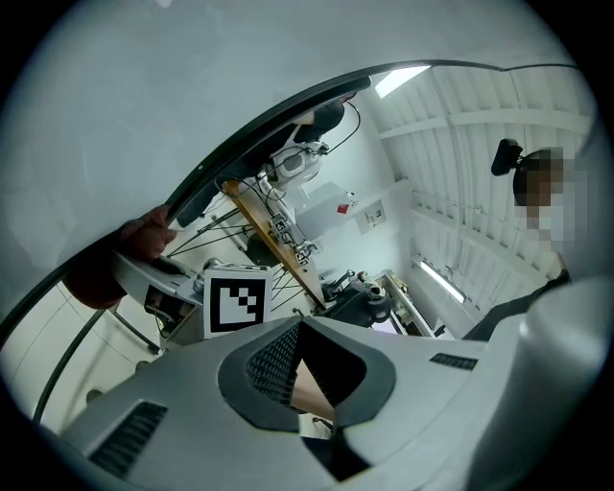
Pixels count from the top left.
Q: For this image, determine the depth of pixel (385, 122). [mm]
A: about 1786 mm
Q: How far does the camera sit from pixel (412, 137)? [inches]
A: about 62.1 in
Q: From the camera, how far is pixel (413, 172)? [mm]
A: about 2018 mm
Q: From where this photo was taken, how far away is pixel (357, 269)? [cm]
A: about 310.1 cm
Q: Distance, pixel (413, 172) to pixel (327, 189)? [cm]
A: about 159.7 cm
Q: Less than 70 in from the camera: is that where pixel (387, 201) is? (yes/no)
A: no
